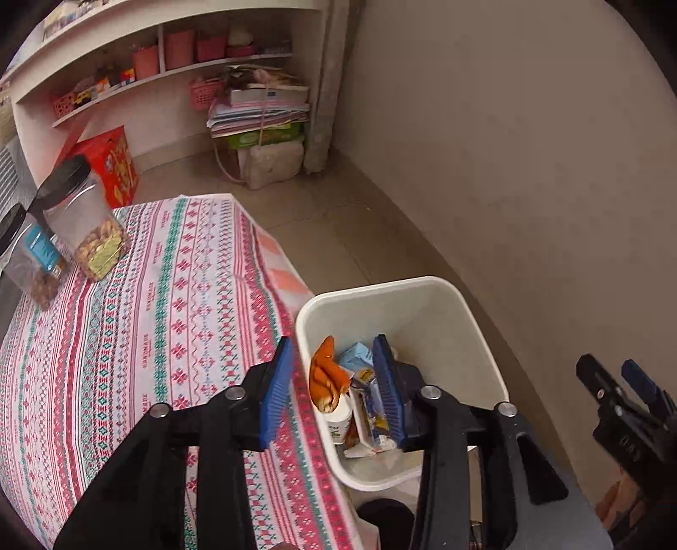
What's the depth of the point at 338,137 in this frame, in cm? Roughly 85.7 centimeters from the viewpoint.
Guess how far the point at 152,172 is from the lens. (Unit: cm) The point at 152,172 sits about 88.6 centimeters away.
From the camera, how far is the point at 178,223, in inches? I'd say 13.3 inches.
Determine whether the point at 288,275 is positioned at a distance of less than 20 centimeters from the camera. No
